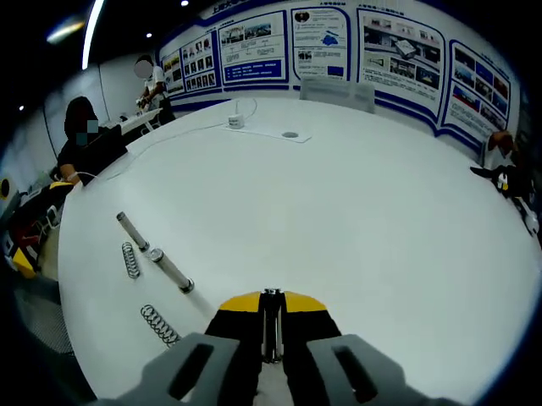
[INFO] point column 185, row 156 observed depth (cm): 35.6
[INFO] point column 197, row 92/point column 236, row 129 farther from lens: point column 197, row 92
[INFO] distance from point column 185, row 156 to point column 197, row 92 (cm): 339.9
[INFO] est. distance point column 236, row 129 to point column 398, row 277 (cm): 49.0
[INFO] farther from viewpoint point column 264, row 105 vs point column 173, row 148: point column 264, row 105
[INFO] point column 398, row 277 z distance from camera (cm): 14.2
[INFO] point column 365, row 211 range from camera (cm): 21.2
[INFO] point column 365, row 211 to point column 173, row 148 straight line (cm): 47.3
